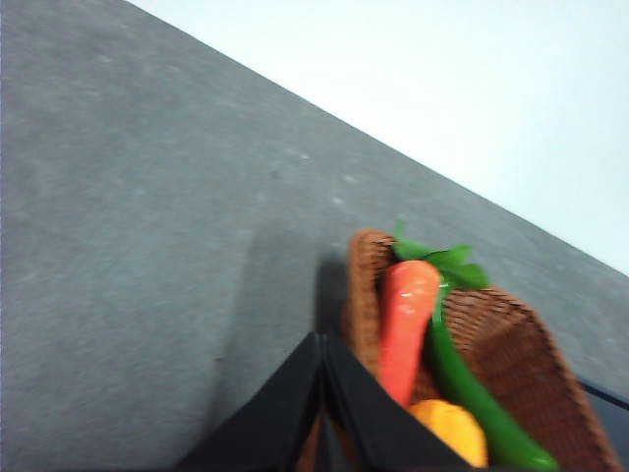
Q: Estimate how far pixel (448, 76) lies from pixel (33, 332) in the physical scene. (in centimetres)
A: Around 65.2 cm
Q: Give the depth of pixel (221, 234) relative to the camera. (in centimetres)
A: Around 36.3 cm
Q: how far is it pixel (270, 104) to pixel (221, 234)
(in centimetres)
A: Around 33.8 cm
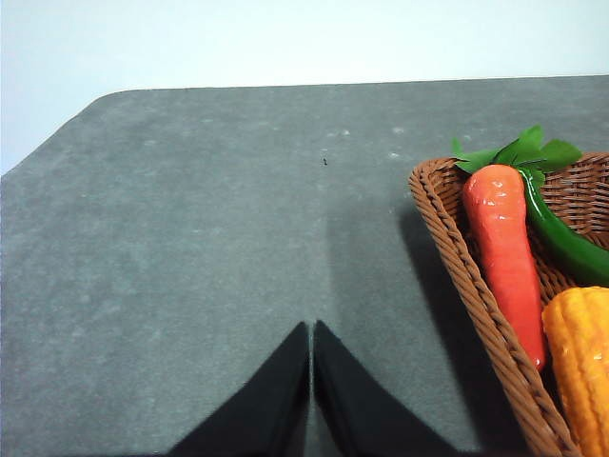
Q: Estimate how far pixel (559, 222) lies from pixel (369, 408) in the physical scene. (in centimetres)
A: Around 27.2 cm
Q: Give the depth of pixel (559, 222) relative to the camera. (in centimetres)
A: Around 29.9 cm
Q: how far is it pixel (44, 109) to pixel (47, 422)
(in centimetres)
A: Around 65.6 cm
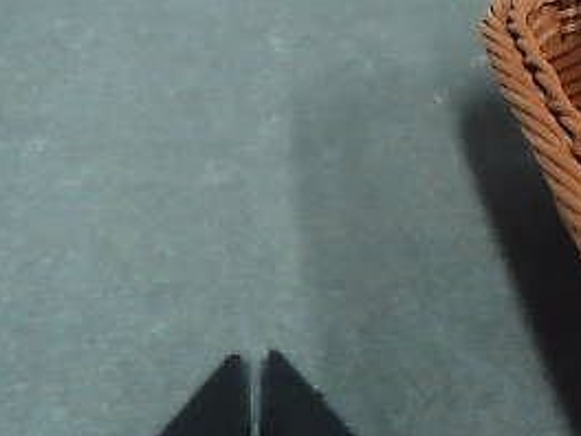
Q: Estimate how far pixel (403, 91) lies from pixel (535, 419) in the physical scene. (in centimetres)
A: Around 16.6 cm
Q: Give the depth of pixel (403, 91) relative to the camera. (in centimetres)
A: Around 39.8 cm
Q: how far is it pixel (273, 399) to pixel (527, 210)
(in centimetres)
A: Around 23.8 cm
